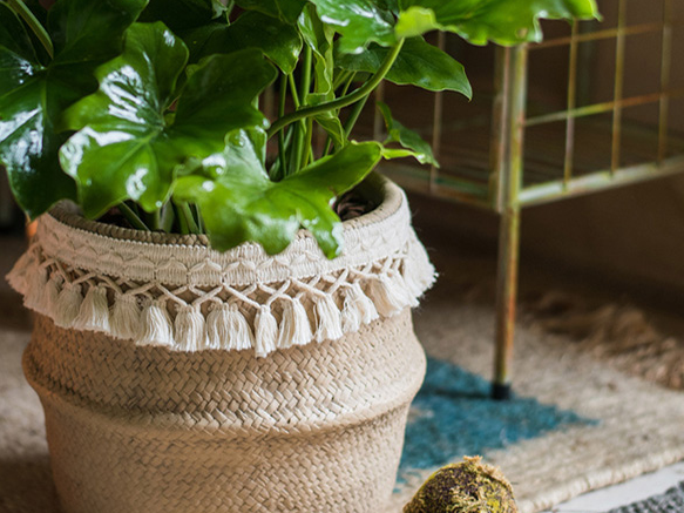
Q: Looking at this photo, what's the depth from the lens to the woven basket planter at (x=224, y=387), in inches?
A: 48.7 in
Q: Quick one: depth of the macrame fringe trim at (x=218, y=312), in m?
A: 1.219 m
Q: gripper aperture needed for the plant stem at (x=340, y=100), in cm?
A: 0.6 cm
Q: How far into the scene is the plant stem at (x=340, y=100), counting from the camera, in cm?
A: 118.0 cm
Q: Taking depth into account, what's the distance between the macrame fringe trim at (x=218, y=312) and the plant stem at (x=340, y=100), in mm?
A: 158 mm
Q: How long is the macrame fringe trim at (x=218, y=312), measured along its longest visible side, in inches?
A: 9.7 in
